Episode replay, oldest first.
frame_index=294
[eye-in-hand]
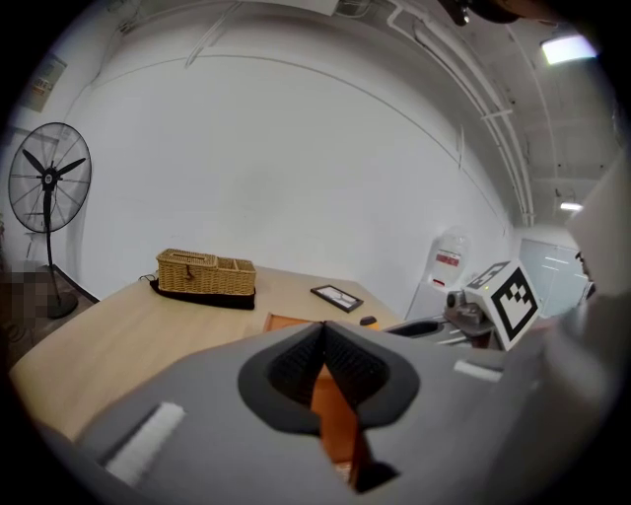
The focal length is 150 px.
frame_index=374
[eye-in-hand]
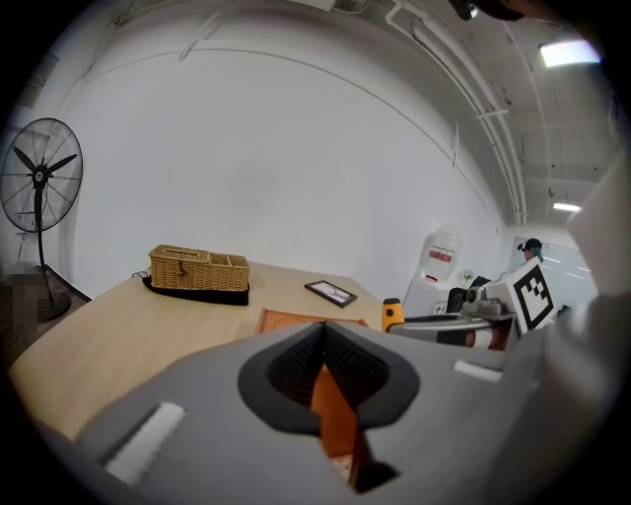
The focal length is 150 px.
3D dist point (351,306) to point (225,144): 101.7 centimeters
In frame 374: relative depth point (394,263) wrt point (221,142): 46.4 centimeters
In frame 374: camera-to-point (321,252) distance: 88.9 centimeters
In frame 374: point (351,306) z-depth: 57.4 centimeters
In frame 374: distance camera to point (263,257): 80.0 centimeters
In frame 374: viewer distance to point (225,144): 61.9 centimeters
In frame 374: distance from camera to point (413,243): 109.0 centimeters
